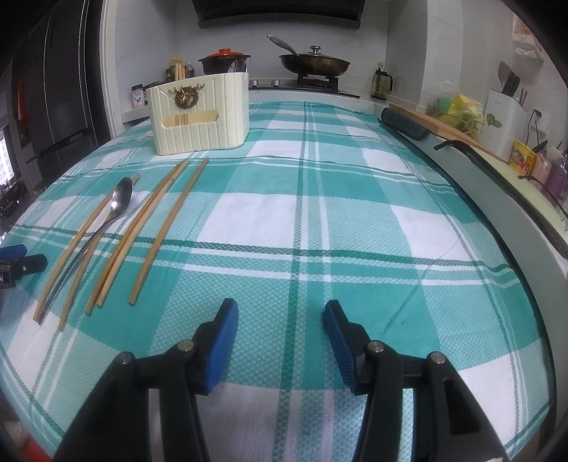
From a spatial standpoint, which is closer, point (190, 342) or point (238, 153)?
point (190, 342)

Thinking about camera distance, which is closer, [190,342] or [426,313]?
[190,342]

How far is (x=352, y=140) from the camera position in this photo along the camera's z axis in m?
0.367

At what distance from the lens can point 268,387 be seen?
92 millimetres

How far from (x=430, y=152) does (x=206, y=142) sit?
402 millimetres

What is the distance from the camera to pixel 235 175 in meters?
0.246

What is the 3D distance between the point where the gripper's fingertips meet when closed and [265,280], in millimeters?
21

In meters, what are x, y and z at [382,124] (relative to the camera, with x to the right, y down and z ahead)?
(0.313, -0.373, 0.541)

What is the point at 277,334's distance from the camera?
114 mm

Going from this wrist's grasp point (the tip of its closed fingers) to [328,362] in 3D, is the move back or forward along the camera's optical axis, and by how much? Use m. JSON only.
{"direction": "back", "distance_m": 0.028}

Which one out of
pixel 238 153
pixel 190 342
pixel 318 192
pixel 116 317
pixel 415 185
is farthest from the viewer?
pixel 238 153

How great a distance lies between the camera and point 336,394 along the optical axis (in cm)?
8.8

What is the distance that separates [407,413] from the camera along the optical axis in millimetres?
74

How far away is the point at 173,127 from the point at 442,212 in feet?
1.305

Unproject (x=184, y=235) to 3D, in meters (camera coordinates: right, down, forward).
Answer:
(-0.079, -0.009, 0.170)

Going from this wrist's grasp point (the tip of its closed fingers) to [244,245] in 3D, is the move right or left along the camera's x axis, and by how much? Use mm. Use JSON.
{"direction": "left", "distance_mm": 28}

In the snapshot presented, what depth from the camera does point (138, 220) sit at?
0.587 feet

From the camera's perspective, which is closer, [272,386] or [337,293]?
[272,386]

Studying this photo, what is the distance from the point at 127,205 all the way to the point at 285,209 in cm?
16.4

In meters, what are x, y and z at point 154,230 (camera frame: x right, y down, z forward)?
(-0.113, -0.014, 0.173)

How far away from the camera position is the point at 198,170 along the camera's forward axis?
9.98 inches

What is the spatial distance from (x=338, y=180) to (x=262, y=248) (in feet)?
0.459

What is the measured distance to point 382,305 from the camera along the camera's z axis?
0.126 metres

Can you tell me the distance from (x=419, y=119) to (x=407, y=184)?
0.246 metres

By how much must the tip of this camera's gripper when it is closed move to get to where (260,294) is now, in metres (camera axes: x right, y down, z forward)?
(-0.014, -0.006, 0.003)

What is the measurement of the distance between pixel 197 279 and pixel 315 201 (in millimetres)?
131

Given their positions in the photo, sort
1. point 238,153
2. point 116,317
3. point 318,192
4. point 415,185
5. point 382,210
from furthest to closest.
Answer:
point 238,153, point 415,185, point 318,192, point 382,210, point 116,317
